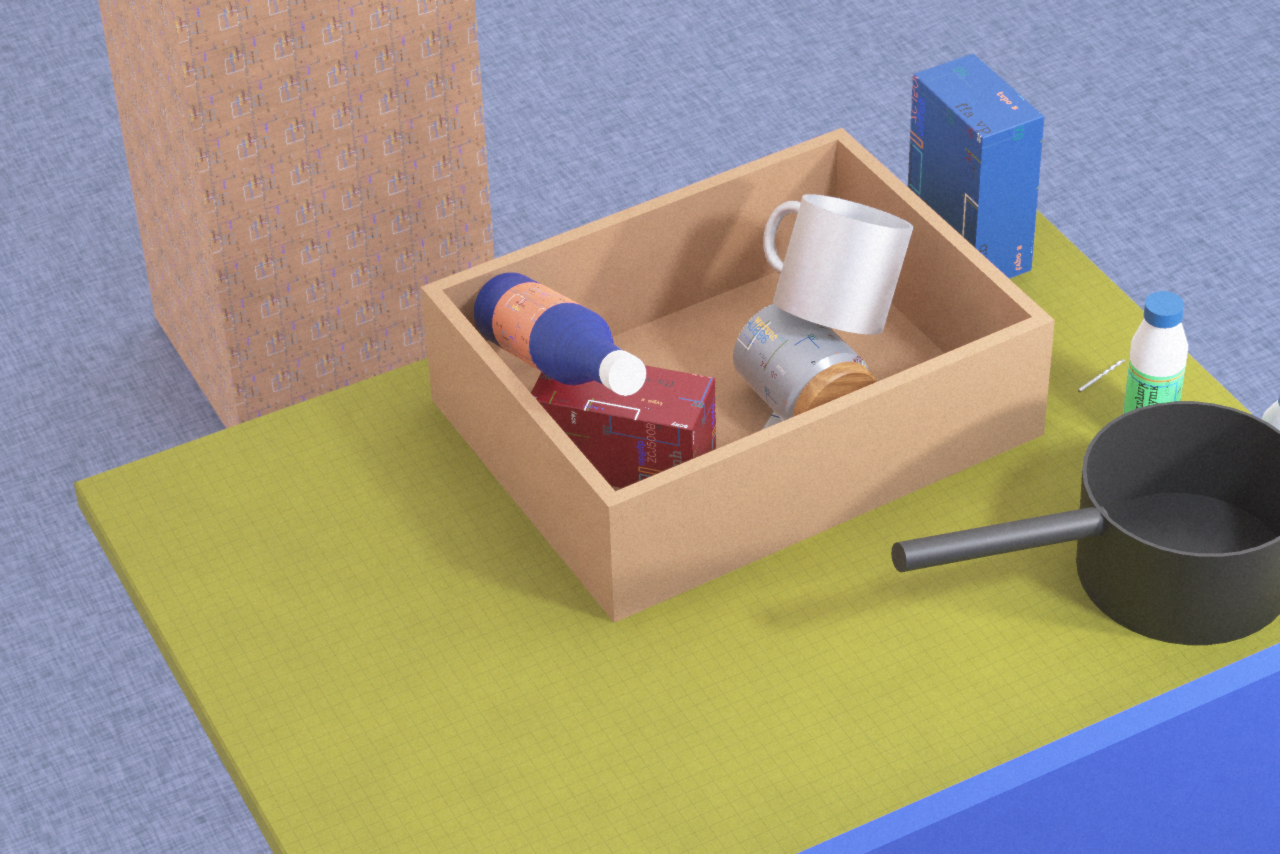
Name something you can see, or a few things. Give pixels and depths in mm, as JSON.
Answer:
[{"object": "box", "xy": [977, 158], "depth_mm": 2366}, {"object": "bottle", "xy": [554, 334], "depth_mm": 2179}]

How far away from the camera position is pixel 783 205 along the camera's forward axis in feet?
7.622

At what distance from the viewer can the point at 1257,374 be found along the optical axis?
12.407 ft

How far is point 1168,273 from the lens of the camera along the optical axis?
3.942 meters

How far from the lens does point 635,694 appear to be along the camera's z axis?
2.120 meters

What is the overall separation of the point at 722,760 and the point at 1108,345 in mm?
560

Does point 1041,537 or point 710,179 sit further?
point 710,179

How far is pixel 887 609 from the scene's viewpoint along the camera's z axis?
7.148ft

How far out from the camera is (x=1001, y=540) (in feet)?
6.819

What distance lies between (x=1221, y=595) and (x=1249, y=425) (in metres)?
0.157

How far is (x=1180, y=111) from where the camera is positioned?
422.1 cm

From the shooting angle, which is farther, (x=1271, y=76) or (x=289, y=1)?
(x=1271, y=76)

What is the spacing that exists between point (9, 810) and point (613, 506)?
4.664 feet

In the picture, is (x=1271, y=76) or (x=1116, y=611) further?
(x=1271, y=76)

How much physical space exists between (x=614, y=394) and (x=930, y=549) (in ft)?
1.046

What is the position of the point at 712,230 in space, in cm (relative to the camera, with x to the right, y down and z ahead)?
(6.1, -16.4, 240.8)

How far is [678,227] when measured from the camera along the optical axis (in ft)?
7.825

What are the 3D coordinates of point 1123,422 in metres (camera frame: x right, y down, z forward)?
(0.368, -0.003, 2.195)
